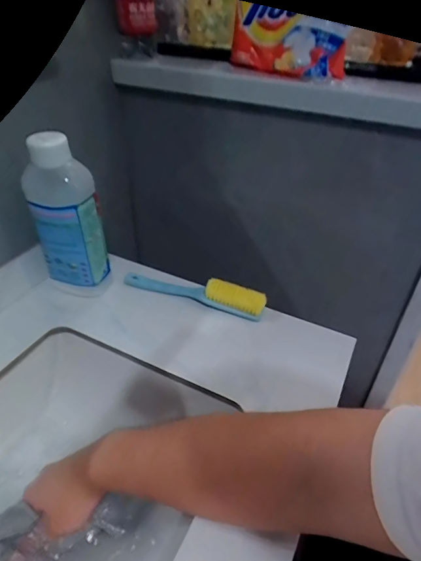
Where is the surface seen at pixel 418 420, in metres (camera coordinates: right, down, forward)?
(0.146, 0.099, 0.274)

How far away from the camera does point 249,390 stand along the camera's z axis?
0.48m

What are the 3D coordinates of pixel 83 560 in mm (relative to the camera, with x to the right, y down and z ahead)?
(-133, 293, 407)

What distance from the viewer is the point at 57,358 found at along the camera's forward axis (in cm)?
55.9

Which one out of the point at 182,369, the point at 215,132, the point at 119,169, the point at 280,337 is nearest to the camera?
the point at 182,369

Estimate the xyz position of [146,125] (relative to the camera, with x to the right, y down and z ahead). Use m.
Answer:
(-0.116, -0.278, 0.699)

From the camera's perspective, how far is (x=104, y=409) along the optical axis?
0.56 metres

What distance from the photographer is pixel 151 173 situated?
2.500ft

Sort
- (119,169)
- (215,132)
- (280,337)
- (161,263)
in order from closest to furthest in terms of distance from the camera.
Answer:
(280,337) < (215,132) < (119,169) < (161,263)

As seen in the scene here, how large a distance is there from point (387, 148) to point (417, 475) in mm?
422

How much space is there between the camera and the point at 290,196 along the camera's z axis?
76.0 cm

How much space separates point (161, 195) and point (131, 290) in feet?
0.83

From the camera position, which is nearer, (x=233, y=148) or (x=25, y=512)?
(x=25, y=512)

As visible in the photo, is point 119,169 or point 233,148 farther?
point 119,169

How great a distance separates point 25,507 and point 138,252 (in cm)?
53.4

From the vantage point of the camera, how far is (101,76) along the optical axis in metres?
0.66

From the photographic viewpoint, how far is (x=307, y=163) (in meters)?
0.66

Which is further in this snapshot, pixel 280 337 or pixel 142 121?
pixel 142 121

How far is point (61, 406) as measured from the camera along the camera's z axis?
0.55 metres

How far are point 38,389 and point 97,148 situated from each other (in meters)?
0.46

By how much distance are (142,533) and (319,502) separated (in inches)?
9.07

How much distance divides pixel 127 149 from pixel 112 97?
3.79 inches

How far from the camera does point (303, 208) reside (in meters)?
0.77
